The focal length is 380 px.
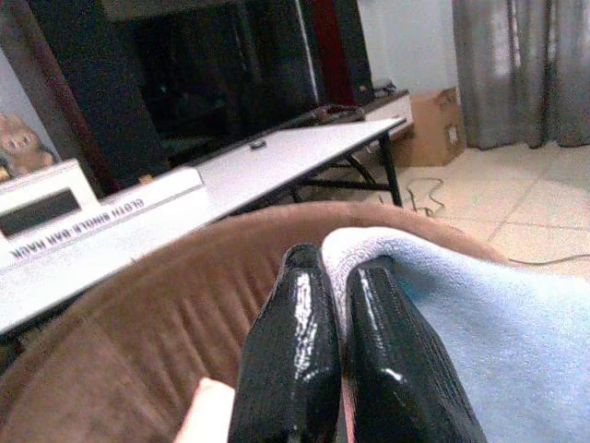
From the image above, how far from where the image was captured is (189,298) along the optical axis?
665 millimetres

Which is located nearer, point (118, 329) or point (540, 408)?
point (540, 408)

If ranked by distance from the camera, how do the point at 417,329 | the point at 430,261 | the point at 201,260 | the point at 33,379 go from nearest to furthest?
the point at 417,329, the point at 430,261, the point at 33,379, the point at 201,260

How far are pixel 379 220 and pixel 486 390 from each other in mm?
585

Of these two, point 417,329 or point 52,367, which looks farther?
point 52,367

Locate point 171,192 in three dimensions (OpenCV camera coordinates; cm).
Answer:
(-37.8, -8.9, 113.0)

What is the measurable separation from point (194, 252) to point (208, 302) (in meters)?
0.100

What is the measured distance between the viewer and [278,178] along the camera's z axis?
988 mm

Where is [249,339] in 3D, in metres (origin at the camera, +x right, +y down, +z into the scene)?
(-0.009, 0.022, 0.070)

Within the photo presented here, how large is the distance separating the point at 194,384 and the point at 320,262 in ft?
2.073

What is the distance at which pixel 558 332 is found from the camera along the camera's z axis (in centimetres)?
9.7

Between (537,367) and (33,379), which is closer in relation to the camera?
(537,367)

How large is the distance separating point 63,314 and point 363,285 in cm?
74.6

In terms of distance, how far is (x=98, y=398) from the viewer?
568 millimetres

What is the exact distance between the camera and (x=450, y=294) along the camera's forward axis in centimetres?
9.7

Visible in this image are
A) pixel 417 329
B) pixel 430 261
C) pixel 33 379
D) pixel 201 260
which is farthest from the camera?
pixel 201 260

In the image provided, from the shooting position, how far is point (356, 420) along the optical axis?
0.070 m

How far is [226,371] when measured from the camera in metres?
0.648

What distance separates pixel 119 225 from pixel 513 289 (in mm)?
1087

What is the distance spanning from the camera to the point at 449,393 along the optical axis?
0.202 ft

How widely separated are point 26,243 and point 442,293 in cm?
116.1

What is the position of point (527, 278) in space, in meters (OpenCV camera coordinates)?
(0.061, 0.015, 0.100)

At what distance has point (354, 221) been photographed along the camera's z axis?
2.260 ft
